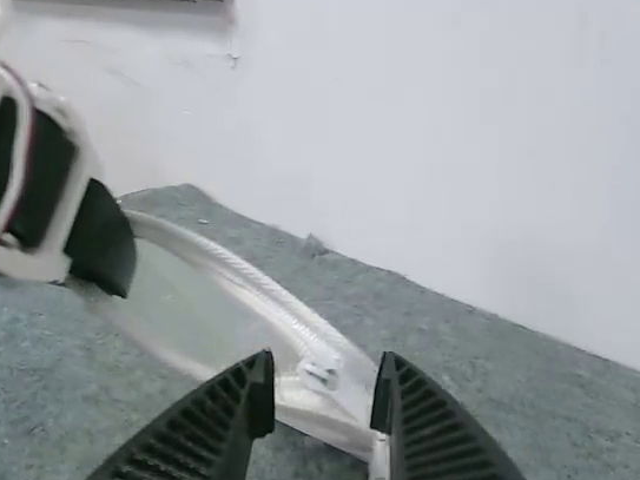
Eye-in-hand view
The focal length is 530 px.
Input: Guess how far the point at (631, 155) is from the lens. I need it in cm. No need to be exact.
Output: Around 36 cm.
Input: Pick the nearer of the point at (568, 361) and the point at (113, 278).
Output: The point at (113, 278).
Input: For this photo, is the point at (297, 113) or the point at (482, 390) closer to the camera?
Output: The point at (482, 390).
Input: Seen from the camera, which is farther off, the point at (106, 308) or the point at (403, 223)?
Output: The point at (403, 223).
Input: Between the point at (568, 361) and the point at (113, 278), how far is it in cm? No need to be exact.
Output: Around 34 cm.
